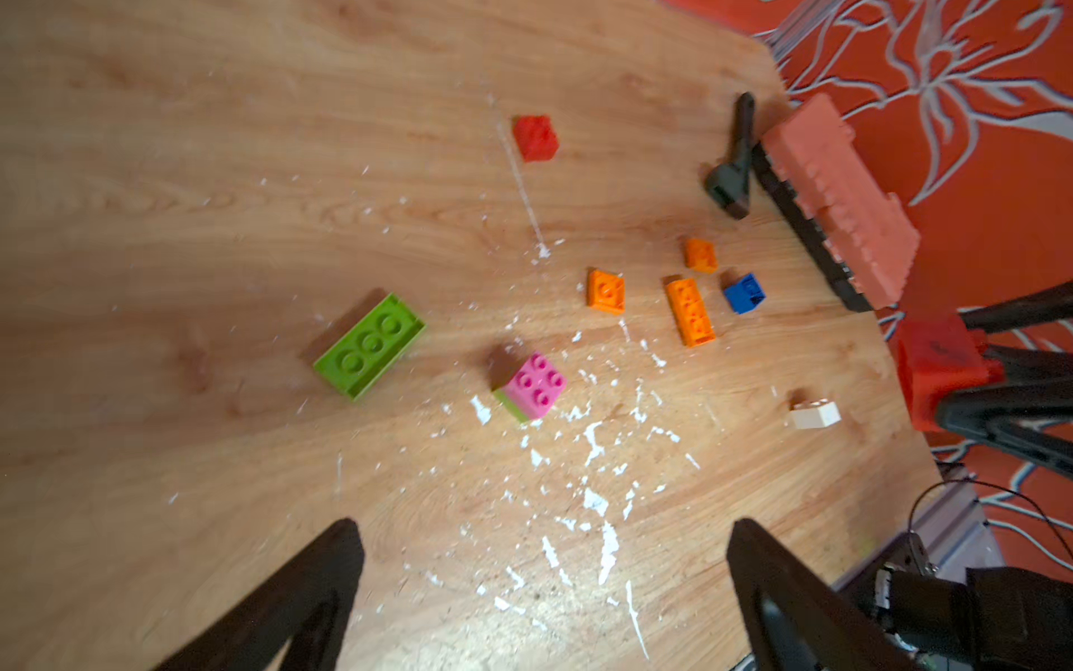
- First claim: the pink brick located at (534, 384) is closer to the camera than the long orange brick located at (689, 312). Second claim: the long orange brick located at (689, 312) is closer to the camera than the pink brick located at (534, 384). Which should be accepted, the first claim or the second claim?
- The first claim.
- Interpolating halfway from the white brick located at (815, 414) toward the square orange brick located at (606, 291), is the new point to the left or right of where you started?
- Left.
- If this photo were flipped vertically, which side of the white brick located at (815, 414) would the square orange brick located at (606, 291) appear on, left or right?
- Left.
- Would the centre of the photo get closer to the long lime green brick located at (369, 346) if the long lime green brick located at (369, 346) were nudged slightly leftward?
- No.
- If someone meant to list the long lime green brick located at (369, 346) and the blue brick located at (744, 293) from left to right but mistakenly went right to left, which would they name first, the blue brick located at (744, 293) or the long lime green brick located at (369, 346)?
- The blue brick.
